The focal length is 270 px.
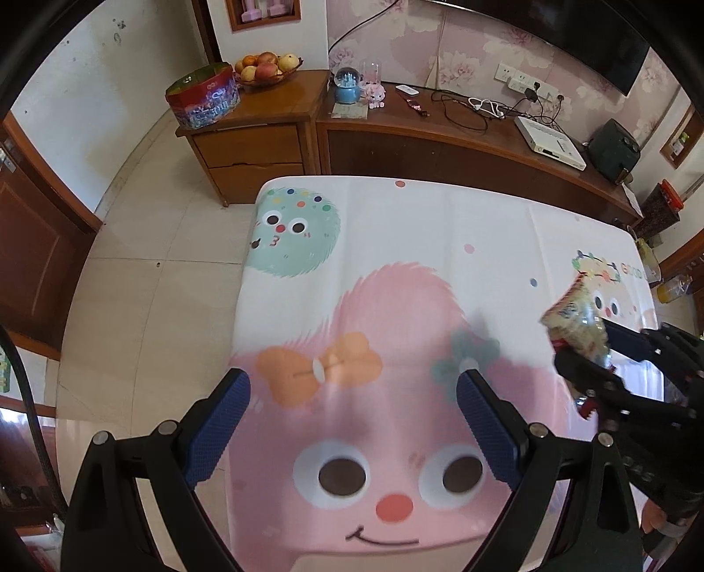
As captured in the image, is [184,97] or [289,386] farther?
[184,97]

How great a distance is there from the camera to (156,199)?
1.155m

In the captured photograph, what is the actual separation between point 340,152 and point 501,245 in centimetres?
86.6

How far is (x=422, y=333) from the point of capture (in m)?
0.240

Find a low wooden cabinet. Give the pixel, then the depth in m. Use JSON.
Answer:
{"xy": [264, 144], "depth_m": 0.767}

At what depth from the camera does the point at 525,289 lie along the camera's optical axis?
0.255 m

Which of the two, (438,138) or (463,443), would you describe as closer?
(463,443)

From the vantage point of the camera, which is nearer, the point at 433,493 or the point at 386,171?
the point at 433,493

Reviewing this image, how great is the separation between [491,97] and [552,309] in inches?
51.16

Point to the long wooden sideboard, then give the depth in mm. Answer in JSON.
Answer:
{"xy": [462, 144], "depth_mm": 796}

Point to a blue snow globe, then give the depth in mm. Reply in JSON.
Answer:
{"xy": [347, 86], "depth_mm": 764}

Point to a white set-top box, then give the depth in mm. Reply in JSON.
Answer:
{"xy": [550, 143], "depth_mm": 763}

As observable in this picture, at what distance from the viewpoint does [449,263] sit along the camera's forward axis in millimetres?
265

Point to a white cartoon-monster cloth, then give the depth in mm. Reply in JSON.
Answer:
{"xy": [440, 229], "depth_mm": 280}

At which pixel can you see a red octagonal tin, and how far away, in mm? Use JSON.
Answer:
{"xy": [203, 95], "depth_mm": 543}

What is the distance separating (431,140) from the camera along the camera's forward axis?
811mm

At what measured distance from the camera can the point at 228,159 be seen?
0.829 metres

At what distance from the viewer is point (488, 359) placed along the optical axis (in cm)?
23.0

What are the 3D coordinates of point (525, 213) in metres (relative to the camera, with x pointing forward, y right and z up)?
(0.293, 0.232, 0.114)

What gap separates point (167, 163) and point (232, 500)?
1815 millimetres

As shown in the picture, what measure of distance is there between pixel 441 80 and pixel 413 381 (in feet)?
4.147

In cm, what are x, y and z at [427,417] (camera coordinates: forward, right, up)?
(21.5, 6.8, -10.4)

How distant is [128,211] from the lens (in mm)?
1140
